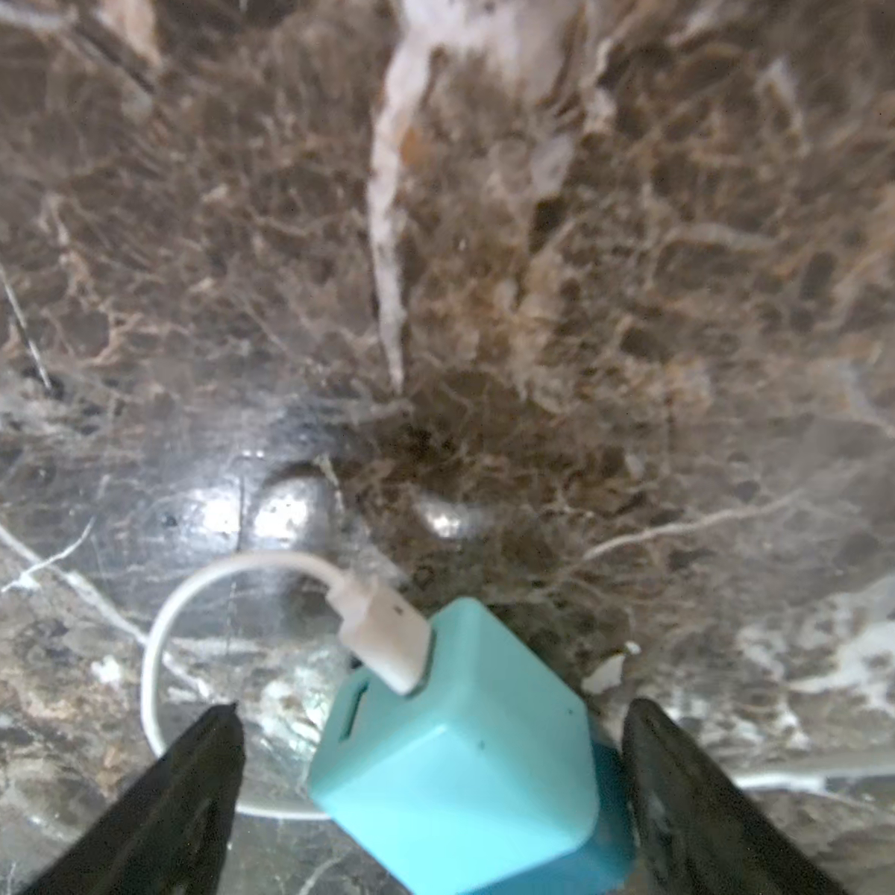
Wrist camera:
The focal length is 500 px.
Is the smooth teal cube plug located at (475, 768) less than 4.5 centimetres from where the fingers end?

yes

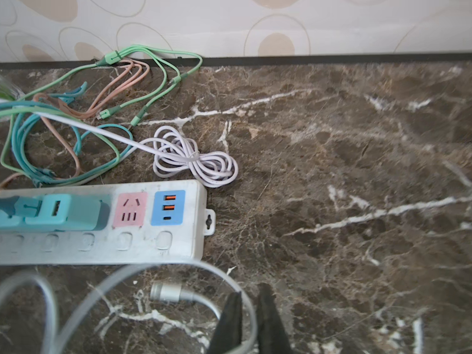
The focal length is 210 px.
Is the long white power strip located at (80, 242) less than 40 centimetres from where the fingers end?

yes

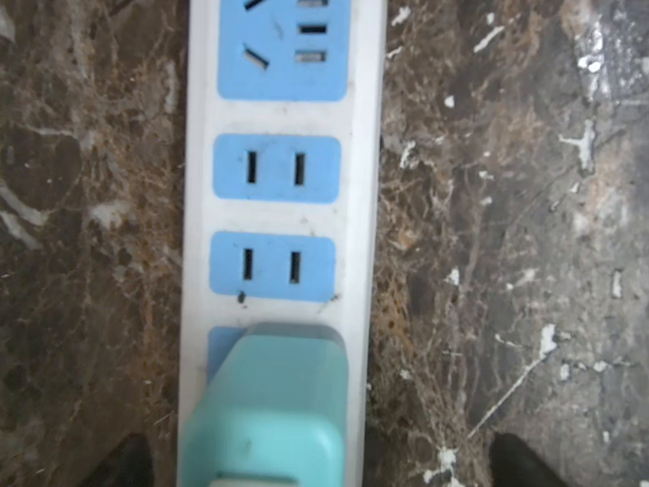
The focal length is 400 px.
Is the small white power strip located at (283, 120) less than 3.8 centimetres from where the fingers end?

no

